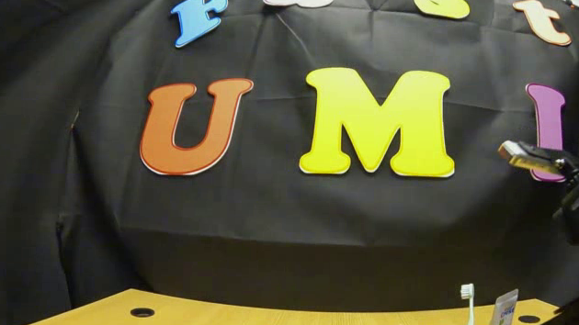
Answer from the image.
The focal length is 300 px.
How far is the surface at [343, 31] from where the picture was taken (cm)? No need to be exact. Leave out the unit. -> 72
Give me the depth of the surface at [262, 39]. (Unit: cm) No need to be exact. Leave out the unit. -> 74
How far off is the surface at [503, 220] from whoever took this picture (cm)? No need to be exact. Leave out the unit. -> 51
Tell me how far into the scene the surface at [280, 211] sits, measured from the camera. (Unit: cm) No need to be exact. Leave out the unit. -> 59
Tell me how far it is between the surface at [280, 211] and the surface at [419, 324]. (Unit: cm) No need to be exact. Leave out the unit. -> 37
Of the two, the surface at [419, 324] and the surface at [318, 172], which is closest to the camera? -> surface at [419, 324]
If I'm looking through this camera, how far away is the surface at [204, 315] (cm)? No need to be exact. Leave out the unit. -> 48
From the surface at [204, 315], how far is the surface at [343, 31] (cm)? No need to be exact. Leave out the unit. -> 82
